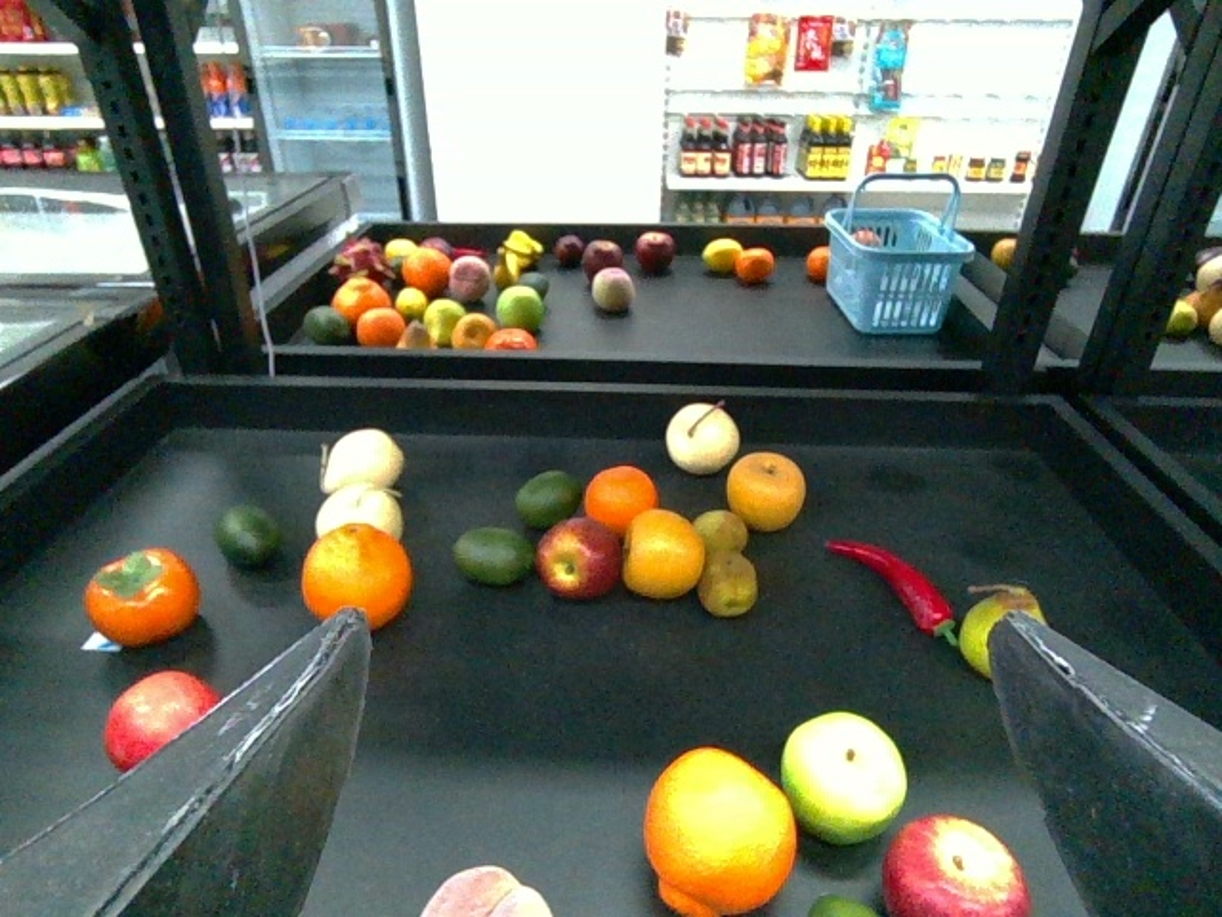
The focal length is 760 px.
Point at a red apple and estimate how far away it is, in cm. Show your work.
Pixel: (579, 558)
Opposite edges: (537, 557), (621, 557)
Size in the image = 621 - 537 = 84 px
Real size ≈ 8.0 cm
Depth = focal length * real size / size in the image = 760 * 8.0 / 84 = 72.4 cm
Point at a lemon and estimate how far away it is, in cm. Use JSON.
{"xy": [722, 253], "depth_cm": 158.3}
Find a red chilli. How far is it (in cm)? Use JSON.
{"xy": [913, 587], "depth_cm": 71.5}
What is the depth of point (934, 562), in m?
0.780
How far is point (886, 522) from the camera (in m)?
0.840
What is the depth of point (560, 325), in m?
1.337
